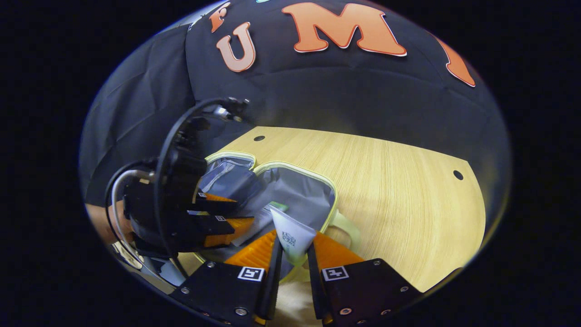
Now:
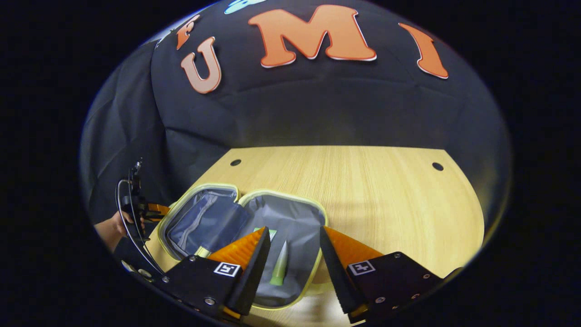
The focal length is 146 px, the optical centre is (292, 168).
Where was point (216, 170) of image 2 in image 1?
[238, 143]
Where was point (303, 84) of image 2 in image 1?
[335, 70]
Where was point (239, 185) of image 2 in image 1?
[258, 157]
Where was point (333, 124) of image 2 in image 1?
[361, 113]
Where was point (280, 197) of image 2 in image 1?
[295, 171]
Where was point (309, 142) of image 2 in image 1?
[335, 128]
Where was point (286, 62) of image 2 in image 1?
[319, 49]
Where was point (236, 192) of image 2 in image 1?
[253, 162]
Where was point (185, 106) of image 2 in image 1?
[217, 82]
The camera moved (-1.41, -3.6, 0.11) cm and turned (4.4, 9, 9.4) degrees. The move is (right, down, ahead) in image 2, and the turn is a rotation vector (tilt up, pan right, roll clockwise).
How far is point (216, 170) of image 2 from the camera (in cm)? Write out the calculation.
Match in image 1: (238, 143)
Lens distortion: too large to triangulate
Depth ≈ 58.8 cm
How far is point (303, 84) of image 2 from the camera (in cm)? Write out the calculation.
Match in image 1: (335, 70)
Lens distortion: too large to triangulate
Depth ≈ 39.3 cm
